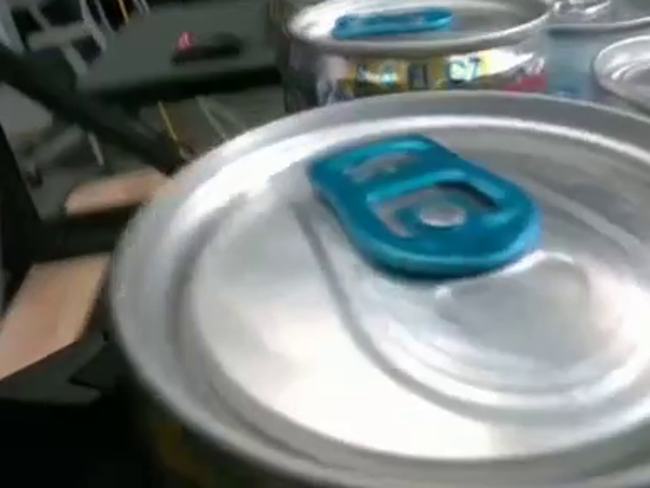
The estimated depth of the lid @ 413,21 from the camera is 10.3 centimetres.
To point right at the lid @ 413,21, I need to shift 0.1 centimetres right and 4.9 centimetres up.
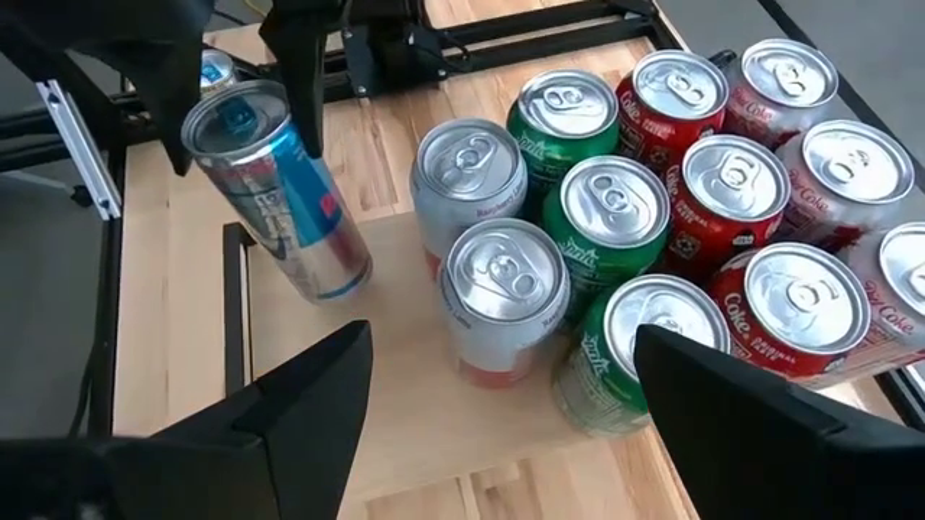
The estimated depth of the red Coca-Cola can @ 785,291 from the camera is 20.8 centimetres.
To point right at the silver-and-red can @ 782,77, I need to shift 16.8 centimetres right and 6.0 centimetres up.
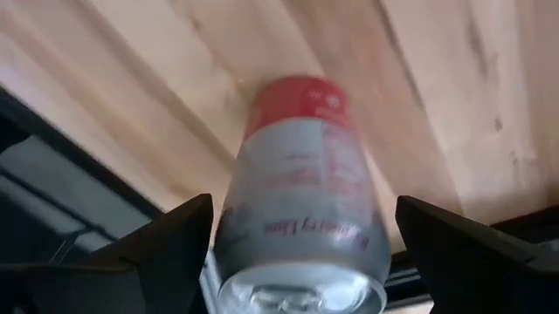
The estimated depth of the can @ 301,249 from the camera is 7.8 centimetres.
